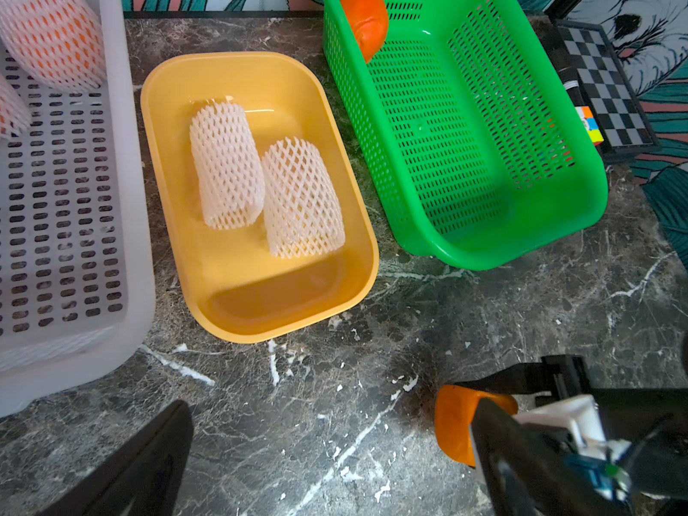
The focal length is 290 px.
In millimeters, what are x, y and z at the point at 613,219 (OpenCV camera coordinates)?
(434, -60, 490)

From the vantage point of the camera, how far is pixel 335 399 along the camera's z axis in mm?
285

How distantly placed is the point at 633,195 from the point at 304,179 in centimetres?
59.2

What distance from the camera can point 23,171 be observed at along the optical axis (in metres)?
0.237

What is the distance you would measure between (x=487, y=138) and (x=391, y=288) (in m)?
0.265

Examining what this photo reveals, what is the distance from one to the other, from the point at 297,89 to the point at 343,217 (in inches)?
5.46

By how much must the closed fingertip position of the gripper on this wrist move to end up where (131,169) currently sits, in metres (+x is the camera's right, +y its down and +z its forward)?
(-0.129, -0.100, 0.078)

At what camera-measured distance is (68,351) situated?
8.83 inches

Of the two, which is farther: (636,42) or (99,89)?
(636,42)

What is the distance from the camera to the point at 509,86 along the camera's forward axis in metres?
0.394

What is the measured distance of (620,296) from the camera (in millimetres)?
450

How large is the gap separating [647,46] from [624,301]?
44.0cm

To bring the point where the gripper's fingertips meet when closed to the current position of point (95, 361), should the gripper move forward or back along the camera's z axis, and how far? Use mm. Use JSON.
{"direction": "forward", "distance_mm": 52}

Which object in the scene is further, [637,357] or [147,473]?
[637,357]

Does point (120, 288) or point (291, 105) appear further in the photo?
point (291, 105)

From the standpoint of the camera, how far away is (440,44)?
1.476 feet

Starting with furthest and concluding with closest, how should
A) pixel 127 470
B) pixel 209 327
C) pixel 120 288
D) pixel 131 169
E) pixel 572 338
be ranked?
pixel 572 338
pixel 120 288
pixel 209 327
pixel 131 169
pixel 127 470

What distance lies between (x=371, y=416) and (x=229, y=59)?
1.151 ft

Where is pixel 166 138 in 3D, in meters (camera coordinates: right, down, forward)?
(-0.166, -0.104, 0.258)

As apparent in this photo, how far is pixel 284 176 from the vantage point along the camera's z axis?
10.40 inches

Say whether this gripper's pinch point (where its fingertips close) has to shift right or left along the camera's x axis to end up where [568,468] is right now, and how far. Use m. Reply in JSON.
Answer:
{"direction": "right", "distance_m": 0.055}

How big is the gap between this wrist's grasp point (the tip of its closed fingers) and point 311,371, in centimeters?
19.7

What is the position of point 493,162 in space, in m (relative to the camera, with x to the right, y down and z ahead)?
(0.213, -0.129, 0.425)

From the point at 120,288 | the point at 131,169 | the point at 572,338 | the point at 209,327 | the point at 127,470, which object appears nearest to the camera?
the point at 127,470

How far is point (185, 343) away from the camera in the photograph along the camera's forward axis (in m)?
0.254

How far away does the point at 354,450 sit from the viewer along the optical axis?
0.920 feet

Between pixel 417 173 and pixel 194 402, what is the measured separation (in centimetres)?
33.9
